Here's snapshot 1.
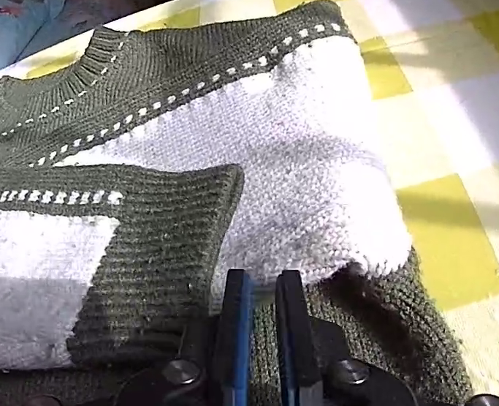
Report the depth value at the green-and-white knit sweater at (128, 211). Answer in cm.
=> That's 17.7 cm.
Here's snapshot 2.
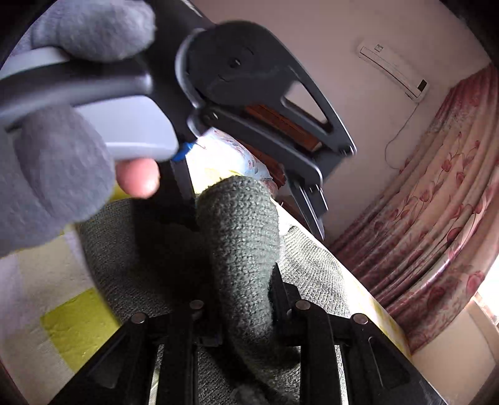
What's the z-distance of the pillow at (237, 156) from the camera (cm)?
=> The depth is 102.4 cm.
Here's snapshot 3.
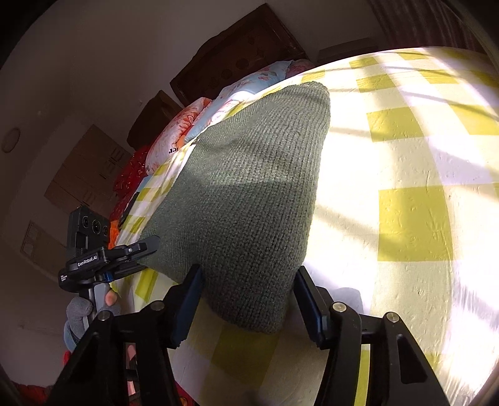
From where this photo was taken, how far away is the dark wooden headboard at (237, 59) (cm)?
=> 132.5 cm or so.
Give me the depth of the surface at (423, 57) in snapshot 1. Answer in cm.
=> About 22.4 cm from the camera.
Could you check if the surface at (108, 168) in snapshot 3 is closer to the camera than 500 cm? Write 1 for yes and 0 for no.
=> 1
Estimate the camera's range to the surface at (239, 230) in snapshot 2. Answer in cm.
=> It's roughly 8.3 cm from the lens.
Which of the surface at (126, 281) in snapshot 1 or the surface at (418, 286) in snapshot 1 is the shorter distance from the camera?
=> The surface at (418, 286) in snapshot 1 sits closer.
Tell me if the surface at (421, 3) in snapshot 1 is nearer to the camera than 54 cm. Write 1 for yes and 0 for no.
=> 1
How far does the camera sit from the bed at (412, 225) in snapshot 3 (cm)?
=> Maybe 8.8 cm.
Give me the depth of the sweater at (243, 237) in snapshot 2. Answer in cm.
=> Maybe 8.3 cm.
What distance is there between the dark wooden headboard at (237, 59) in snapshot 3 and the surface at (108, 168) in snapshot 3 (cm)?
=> Close to 347.2 cm.
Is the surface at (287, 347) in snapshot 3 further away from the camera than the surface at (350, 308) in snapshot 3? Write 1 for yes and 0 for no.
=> 1
